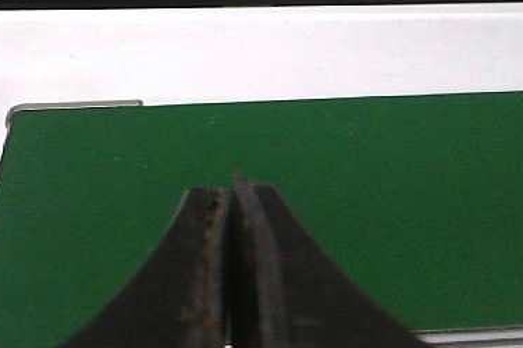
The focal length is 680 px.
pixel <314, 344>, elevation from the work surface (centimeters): 29.4
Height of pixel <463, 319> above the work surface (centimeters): 6.9
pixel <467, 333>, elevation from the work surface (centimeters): 6.9
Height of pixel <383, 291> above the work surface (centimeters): 6.9
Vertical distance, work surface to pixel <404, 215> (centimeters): 6.9
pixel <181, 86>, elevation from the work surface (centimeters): 0.0
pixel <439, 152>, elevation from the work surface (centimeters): 6.9
